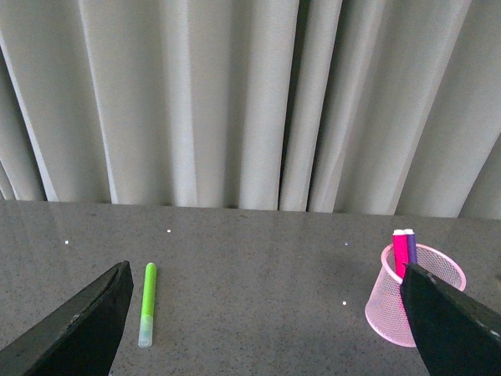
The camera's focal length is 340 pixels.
Distance from the jaw tips to the pink pen along the approach axis (inches)? 9.7 inches along the approach axis.
Fingertips: closer than 30 inches to the lime-green marker? (Y/N) Y.
State whether the pink pen appears left or right of the gripper. I'd say right.
